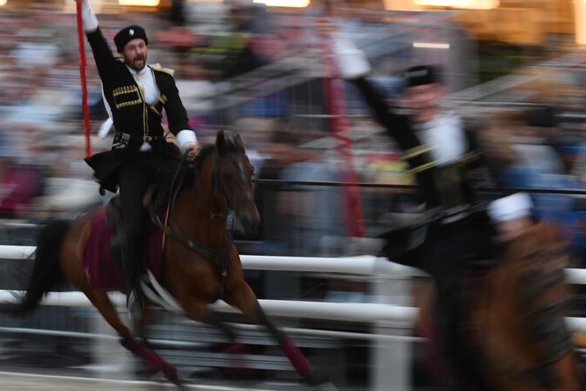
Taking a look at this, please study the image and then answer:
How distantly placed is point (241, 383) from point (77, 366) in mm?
2262

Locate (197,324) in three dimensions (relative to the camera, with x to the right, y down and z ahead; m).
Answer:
(-0.70, 0.94, 16.70)

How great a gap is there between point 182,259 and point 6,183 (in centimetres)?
522

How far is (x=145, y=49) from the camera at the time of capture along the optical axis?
1492 cm

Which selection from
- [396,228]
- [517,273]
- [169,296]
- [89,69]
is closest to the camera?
[517,273]

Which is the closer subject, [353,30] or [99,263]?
[99,263]

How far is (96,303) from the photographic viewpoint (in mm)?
15939

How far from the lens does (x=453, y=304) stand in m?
10.3

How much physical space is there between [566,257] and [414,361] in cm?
689

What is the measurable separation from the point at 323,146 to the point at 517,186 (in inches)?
92.3

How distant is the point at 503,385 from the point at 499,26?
375 inches

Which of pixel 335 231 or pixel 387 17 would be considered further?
pixel 387 17

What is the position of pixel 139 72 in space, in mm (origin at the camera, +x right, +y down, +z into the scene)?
(-1005, -804, 14921)

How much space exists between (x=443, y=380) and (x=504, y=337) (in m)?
1.32

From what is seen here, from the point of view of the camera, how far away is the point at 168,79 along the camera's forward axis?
1508 cm

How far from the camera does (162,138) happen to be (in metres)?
15.3

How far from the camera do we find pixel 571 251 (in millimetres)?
14919

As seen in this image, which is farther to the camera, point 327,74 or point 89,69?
point 89,69

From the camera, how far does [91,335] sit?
16.9 meters

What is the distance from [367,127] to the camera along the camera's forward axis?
63.0 feet

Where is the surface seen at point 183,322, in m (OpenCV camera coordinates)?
(-0.81, 0.93, 16.81)

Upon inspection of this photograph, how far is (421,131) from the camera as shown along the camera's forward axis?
36.7 feet

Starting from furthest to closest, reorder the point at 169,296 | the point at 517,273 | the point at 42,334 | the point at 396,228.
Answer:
the point at 42,334 > the point at 169,296 > the point at 396,228 > the point at 517,273
